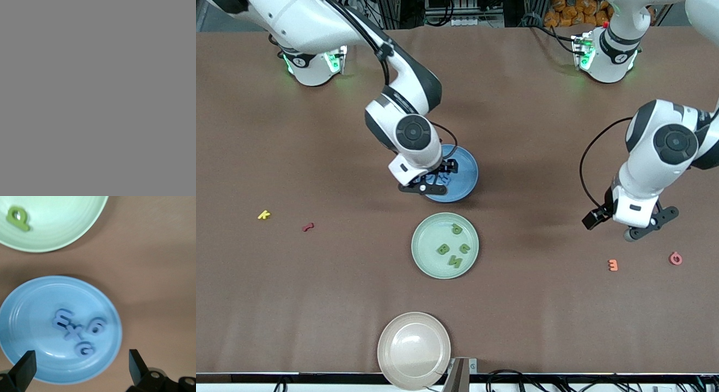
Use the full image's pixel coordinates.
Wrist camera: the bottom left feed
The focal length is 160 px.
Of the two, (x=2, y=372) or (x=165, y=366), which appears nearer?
(x=2, y=372)

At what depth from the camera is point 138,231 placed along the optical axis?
22.7cm

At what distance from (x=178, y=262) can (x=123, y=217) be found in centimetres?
10.9

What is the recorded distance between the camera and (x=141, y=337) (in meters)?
0.28

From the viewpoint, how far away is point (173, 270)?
247 mm

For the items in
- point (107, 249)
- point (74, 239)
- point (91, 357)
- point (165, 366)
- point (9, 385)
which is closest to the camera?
point (9, 385)

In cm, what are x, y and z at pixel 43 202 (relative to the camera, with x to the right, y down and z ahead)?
(-7.2, -12.1, 20.5)

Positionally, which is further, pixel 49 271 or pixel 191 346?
pixel 191 346

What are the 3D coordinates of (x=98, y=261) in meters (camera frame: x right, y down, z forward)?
(0.000, -0.048, 0.237)

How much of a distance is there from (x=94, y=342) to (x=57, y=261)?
146 millimetres

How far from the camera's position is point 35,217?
21.0cm

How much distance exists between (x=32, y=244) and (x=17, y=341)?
15.9 cm

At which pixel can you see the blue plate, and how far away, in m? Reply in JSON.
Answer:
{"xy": [19, 318], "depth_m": 0.246}

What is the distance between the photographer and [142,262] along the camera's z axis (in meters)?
0.24

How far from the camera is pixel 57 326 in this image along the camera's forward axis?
253 millimetres

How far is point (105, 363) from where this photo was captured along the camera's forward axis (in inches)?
10.56

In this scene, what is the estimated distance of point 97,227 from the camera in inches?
8.76

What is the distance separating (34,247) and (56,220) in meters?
0.05
